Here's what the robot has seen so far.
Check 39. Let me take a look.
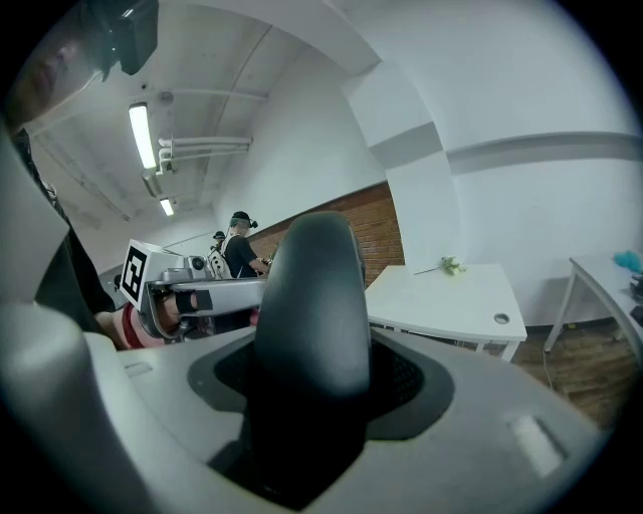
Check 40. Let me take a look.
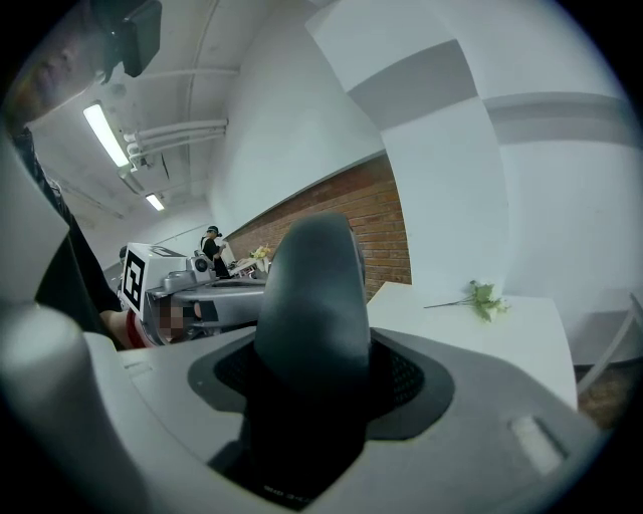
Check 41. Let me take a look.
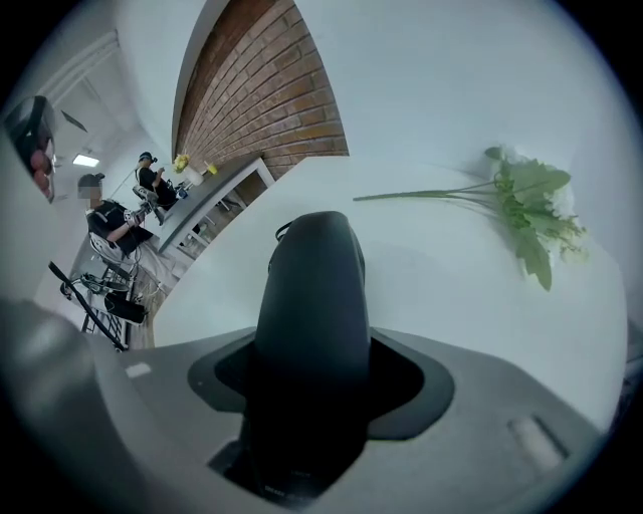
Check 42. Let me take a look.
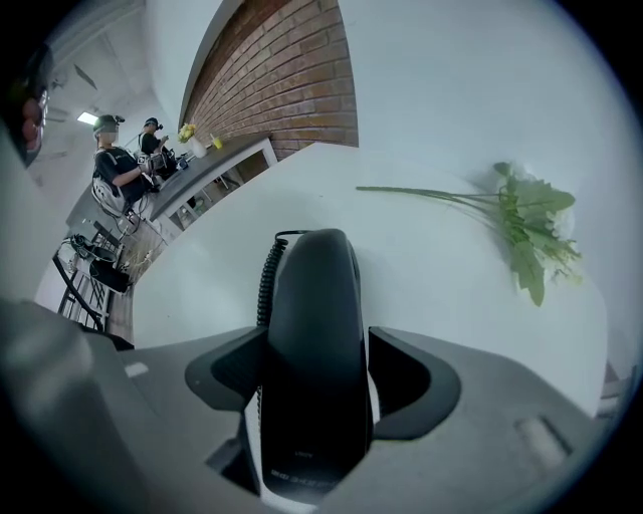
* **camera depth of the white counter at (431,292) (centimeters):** 11
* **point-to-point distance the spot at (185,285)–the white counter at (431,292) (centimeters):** 30
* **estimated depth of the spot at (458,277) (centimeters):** 11
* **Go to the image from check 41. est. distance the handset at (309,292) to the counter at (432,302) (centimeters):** 11
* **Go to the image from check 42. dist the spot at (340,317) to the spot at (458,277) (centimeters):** 12
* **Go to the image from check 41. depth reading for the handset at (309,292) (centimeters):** 8
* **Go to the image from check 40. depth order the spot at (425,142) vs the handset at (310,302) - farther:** spot at (425,142)
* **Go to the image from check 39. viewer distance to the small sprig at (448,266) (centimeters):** 75
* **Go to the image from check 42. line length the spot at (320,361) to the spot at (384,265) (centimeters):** 10
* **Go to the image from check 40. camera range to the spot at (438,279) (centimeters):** 57
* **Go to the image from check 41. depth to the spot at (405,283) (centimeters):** 13
